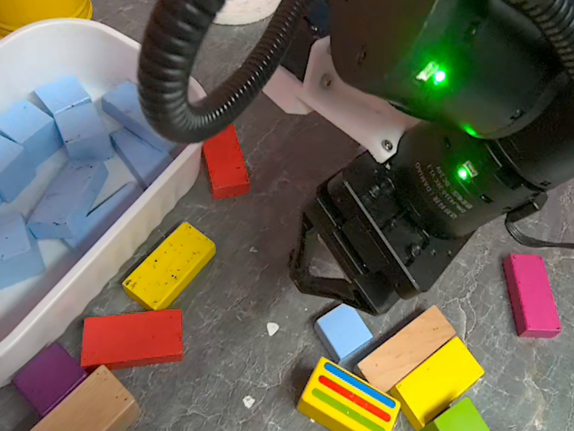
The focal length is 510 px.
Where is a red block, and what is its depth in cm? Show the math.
Pixel: (133, 340)
Edge pixels: (81, 346), (182, 334)
Size in the image = √((182 - 81)² + (346 - 334)²) = 102 px
True size ≈ 6.1 cm
Distance from the camera = focal length × true size / size in the image = 510 × 6.1 / 102 = 30.5 cm
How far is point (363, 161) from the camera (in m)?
0.24
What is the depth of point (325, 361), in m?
0.32
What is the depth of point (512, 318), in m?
0.40
